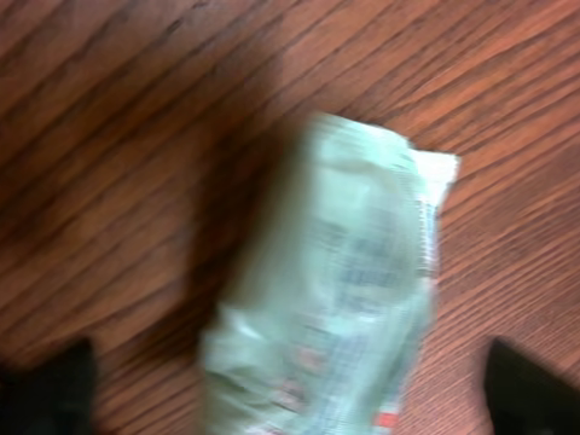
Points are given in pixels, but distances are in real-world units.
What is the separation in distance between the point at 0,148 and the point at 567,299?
8.84 inches

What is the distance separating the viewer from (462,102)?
0.131 m

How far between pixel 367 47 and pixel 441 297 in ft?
0.331

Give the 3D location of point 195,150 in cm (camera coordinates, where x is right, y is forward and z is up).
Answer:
(-2.8, 11.4, 1.9)

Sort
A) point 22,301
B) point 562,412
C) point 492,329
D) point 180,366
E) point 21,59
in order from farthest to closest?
point 492,329
point 180,366
point 22,301
point 21,59
point 562,412

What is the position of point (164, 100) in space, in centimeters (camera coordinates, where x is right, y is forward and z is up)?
(-3.4, 10.7, 3.2)

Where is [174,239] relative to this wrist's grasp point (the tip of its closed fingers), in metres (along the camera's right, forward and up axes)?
(-0.034, 0.027, 0.027)

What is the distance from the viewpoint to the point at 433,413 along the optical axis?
0.185 m

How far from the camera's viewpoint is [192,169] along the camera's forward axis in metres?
0.116

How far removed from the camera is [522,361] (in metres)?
0.076

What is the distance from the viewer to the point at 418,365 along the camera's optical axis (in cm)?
17.0

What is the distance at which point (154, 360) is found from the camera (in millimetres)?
135

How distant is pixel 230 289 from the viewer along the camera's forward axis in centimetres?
13.0

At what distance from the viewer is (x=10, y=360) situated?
0.122m

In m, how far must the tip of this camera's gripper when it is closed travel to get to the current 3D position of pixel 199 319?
0.048

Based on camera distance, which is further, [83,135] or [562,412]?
[83,135]

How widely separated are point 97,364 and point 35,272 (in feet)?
0.140

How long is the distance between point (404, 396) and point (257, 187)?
0.397 ft

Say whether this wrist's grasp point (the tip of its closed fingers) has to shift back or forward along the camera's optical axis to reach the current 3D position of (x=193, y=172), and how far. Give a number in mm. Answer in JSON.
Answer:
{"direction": "forward", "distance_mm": 21}

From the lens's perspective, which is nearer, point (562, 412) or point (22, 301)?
point (562, 412)

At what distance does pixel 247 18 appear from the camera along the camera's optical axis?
105mm

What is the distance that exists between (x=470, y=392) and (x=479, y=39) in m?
0.104

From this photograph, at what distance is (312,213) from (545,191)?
10.7 centimetres

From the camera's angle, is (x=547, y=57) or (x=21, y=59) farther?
(x=547, y=57)

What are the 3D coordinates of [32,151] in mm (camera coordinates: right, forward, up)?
(-69, 103, 18)

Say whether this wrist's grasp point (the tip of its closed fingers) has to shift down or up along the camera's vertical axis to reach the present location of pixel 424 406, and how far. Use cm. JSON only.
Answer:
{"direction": "down", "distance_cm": 5.4}

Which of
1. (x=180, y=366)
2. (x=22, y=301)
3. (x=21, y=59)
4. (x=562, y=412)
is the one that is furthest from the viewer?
(x=180, y=366)
